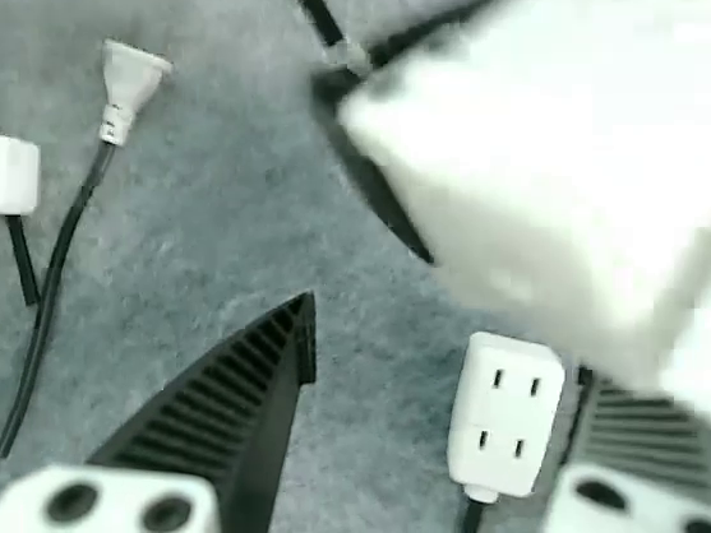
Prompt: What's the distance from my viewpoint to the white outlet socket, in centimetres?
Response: 18.3 cm

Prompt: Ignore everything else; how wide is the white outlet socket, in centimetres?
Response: 3.1 cm

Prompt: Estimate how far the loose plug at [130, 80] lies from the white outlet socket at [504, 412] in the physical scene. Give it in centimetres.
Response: 18.0 cm

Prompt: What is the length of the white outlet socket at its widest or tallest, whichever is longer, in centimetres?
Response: 5.4 cm

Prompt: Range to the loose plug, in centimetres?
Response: 22.1 cm

